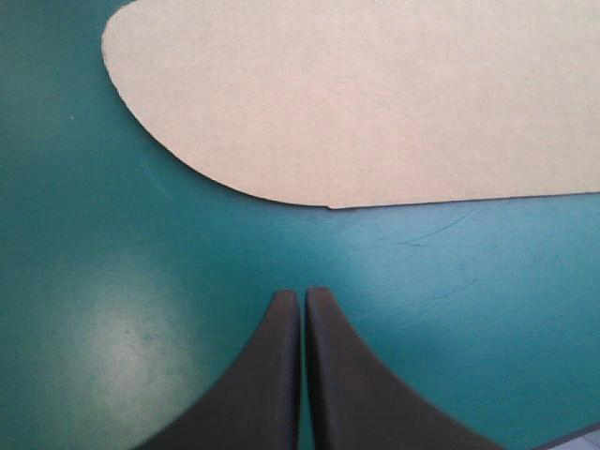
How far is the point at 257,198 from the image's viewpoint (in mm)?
184

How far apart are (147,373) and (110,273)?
0.040 metres

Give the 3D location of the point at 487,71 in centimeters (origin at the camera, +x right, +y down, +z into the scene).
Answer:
(7.6, -5.2, 18.6)

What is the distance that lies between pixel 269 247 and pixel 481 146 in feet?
0.303

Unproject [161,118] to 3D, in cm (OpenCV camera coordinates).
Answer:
(-5.4, -3.4, 18.7)

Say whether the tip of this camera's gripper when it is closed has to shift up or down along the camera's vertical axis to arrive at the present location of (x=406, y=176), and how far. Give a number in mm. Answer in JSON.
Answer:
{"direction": "up", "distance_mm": 42}

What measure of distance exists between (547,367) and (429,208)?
7.2 centimetres

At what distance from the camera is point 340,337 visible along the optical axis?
0.296 feet

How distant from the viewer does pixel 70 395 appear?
16.9cm

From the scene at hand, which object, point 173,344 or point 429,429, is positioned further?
point 173,344

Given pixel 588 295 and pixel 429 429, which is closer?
pixel 429 429

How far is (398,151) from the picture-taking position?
184mm

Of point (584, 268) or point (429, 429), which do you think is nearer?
point (429, 429)

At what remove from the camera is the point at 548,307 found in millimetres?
177

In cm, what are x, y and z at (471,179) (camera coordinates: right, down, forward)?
(6.9, -0.9, 18.3)

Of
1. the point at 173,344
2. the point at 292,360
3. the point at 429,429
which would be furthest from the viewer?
the point at 173,344

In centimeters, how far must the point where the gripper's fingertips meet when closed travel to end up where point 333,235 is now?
6.6

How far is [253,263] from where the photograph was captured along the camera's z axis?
0.589 feet

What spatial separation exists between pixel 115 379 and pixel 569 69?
0.210 meters

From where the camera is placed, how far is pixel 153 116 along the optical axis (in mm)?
187

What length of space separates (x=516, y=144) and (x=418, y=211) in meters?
0.046

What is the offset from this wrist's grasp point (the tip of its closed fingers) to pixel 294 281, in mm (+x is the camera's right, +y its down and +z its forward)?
(-2, -1, 58)

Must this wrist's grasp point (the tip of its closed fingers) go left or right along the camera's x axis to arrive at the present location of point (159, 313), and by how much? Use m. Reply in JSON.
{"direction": "left", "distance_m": 0.053}

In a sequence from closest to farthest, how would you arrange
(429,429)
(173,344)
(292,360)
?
(429,429) → (292,360) → (173,344)

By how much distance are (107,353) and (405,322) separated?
0.111 m

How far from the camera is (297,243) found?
0.595 ft

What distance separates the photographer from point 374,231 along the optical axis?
0.182 metres
